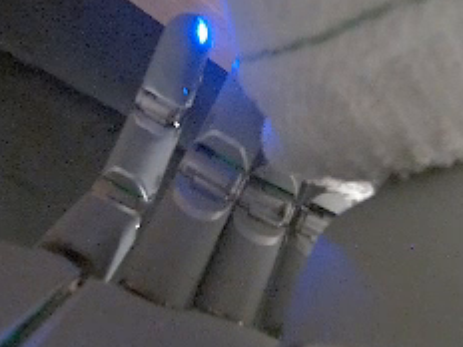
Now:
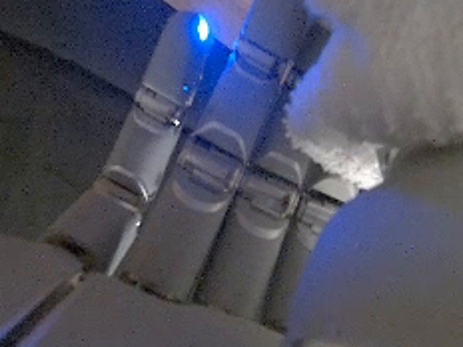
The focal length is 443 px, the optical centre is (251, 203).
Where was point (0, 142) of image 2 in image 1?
out of view
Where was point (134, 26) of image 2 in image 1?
[108, 33]
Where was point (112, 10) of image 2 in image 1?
[79, 15]
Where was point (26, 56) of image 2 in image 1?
out of view
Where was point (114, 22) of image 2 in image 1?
[81, 28]
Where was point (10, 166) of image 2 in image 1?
out of view
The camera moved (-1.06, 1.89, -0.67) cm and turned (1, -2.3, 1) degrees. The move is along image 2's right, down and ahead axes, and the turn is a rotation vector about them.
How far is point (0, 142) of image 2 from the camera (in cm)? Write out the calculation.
In image 1: out of view, so can't triangulate
Depth ≈ 39.1 cm
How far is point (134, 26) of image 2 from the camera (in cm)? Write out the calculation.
In image 1: (108, 33)
Lens distortion: small, but non-square pixels can throw off triangulation
Depth ≈ 39.4 cm
